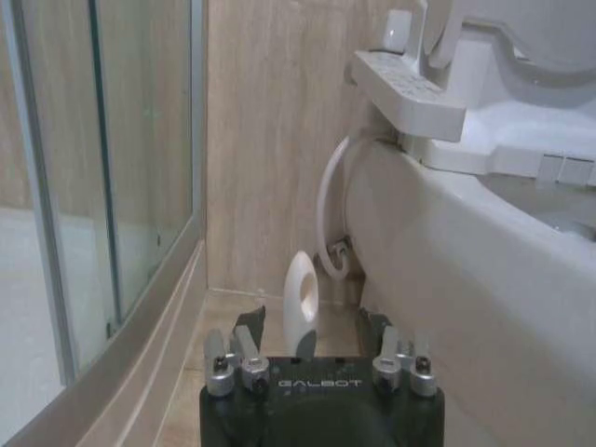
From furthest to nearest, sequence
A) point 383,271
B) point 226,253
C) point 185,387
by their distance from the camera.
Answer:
1. point 226,253
2. point 185,387
3. point 383,271

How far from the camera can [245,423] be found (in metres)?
0.113

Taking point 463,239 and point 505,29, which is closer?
point 463,239

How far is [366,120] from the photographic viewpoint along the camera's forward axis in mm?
570

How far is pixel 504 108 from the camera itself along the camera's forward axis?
46.3 centimetres

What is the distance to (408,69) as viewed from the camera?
43.7cm

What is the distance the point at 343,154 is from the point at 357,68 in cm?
11.2

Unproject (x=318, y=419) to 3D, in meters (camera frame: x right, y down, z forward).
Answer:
(0.007, 0.055, 0.114)

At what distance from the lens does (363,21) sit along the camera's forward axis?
0.726 metres

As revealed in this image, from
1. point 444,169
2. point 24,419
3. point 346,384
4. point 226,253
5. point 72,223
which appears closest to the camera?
point 346,384

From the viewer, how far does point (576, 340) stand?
0.770 ft

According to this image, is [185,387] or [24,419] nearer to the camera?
[24,419]

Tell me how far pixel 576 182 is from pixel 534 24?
190mm

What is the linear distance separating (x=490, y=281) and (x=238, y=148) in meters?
0.615

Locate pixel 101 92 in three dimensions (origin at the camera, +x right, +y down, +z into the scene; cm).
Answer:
(-23.9, -12.0, 36.4)

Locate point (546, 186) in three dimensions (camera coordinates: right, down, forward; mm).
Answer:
(372, -44, 453)

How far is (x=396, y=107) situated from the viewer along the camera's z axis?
0.990ft

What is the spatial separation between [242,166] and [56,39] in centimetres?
47.2

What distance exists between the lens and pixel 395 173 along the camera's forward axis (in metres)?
0.466

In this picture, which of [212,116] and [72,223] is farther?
[212,116]

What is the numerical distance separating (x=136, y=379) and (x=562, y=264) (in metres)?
0.584

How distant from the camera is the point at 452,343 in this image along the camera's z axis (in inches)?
13.74

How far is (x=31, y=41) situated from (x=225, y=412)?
1.172 ft
